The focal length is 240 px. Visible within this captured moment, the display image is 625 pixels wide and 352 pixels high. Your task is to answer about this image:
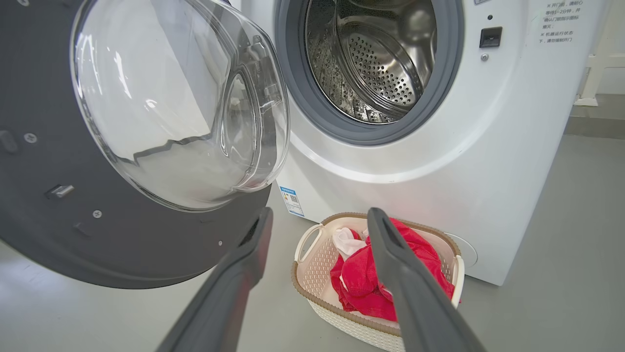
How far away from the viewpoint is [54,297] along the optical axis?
28.24 inches

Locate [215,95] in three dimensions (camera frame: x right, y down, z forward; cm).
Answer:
(-11.4, -9.3, 28.3)

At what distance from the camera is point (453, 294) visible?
1.127ft

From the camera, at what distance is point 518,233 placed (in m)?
0.376

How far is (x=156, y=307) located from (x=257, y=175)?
0.557 metres

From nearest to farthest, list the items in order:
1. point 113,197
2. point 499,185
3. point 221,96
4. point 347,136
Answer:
1. point 113,197
2. point 221,96
3. point 499,185
4. point 347,136

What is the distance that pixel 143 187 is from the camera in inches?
9.68

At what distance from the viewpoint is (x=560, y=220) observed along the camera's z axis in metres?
0.548

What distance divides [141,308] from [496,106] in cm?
89.2

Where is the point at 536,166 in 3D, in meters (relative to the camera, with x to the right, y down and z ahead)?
(0.300, -0.010, 0.311)

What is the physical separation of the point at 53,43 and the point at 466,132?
47.5 centimetres

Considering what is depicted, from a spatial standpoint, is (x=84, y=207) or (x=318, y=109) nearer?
(x=84, y=207)

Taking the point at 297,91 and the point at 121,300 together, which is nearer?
the point at 297,91

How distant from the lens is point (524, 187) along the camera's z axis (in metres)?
0.334

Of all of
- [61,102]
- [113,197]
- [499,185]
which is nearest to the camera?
[61,102]

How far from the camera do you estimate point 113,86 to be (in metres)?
0.210

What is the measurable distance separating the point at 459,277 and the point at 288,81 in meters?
0.486

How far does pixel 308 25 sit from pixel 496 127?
1.309 feet

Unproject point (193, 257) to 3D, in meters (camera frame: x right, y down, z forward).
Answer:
(-0.153, 0.108, 0.307)

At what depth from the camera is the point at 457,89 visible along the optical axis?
0.337 m

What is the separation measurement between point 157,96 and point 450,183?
43.4 centimetres

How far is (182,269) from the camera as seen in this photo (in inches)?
11.52

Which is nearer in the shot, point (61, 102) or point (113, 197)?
point (61, 102)
